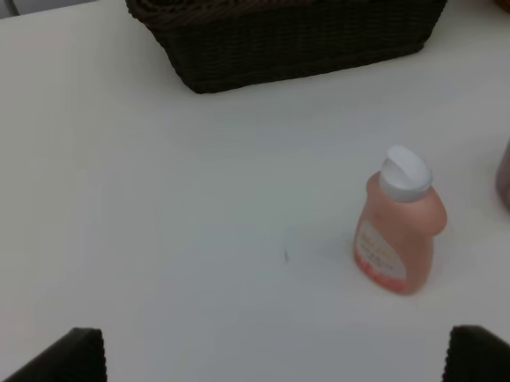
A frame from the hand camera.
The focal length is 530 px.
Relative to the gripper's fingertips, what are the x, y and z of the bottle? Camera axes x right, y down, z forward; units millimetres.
(78, -18, 196)

